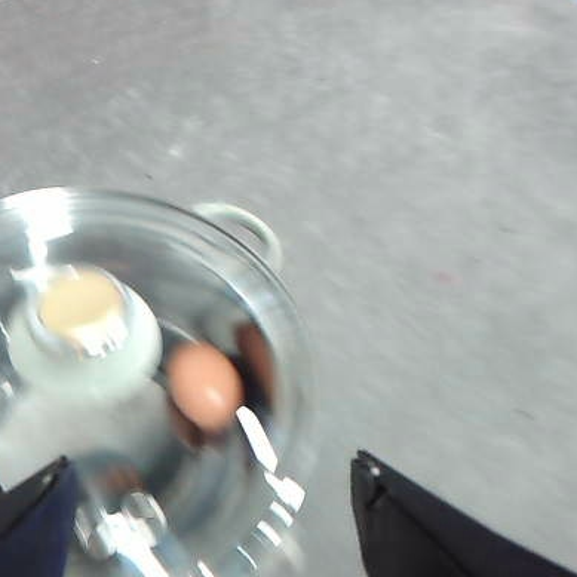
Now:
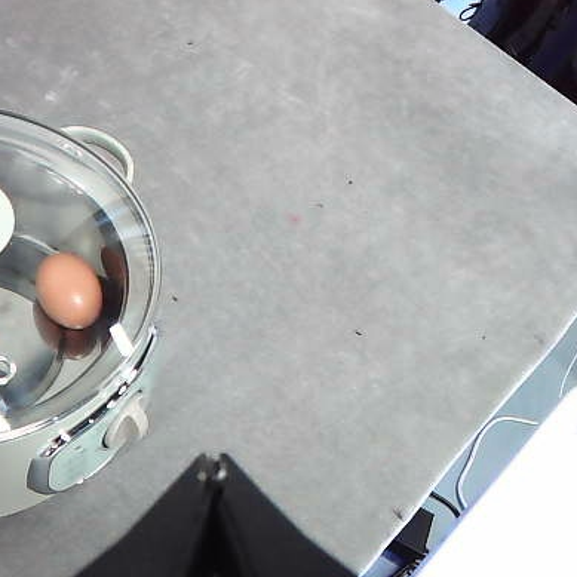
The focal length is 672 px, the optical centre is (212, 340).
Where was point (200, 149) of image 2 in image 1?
[335, 200]
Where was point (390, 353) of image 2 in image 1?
[567, 441]
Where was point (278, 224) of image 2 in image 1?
[425, 285]
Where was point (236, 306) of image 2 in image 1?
[381, 384]
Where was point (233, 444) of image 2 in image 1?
hidden
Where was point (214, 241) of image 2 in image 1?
[353, 307]
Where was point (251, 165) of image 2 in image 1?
[391, 216]
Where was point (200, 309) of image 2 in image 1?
[341, 388]
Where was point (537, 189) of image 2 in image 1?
out of view
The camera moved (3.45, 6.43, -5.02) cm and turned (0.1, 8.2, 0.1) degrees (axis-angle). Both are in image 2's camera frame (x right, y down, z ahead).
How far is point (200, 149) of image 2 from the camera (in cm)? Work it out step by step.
Same point in image 1: (335, 200)
Lens distortion: small
Without the rotation = (335, 200) rotated by (-0.1, -8.2, -0.1) degrees = (237, 203)
Disparity in y = 203 - 149 = 54 px
Pixels from centre = 203 - 340 = -137 px
Depth = (focal length * move down - pixels from centre * move ahead) / disparity = (672 * 6.43 - (-137) * (-5.02)) / 54 = (4320.96 - 687.74) / 54 = 3633.22 / 54 = 67.3 cm
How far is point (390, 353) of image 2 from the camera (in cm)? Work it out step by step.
Same point in image 1: (567, 441)
Lens distortion: small
Without the rotation = (567, 441) rotated by (-0.1, -8.2, -0.1) degrees = (452, 435)
Disparity in y = 435 - 353 = 82 px
Pixels from centre = 435 - 340 = 95 px
Depth = (focal length * move down - pixels from centre * move ahead) / disparity = (672 * 6.43 - 95 * (-5.02)) / 82 = (4320.96 - (-476.9)) / 82 = 4797.86 / 82 = 58.5 cm
